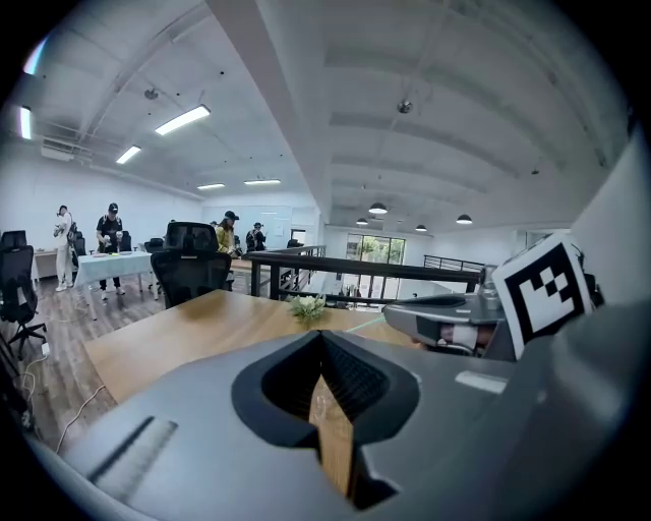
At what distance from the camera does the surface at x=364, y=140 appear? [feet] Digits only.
10.0
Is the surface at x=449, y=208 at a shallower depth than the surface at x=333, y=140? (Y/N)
N
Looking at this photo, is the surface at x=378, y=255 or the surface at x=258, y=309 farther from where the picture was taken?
surface at x=378, y=255
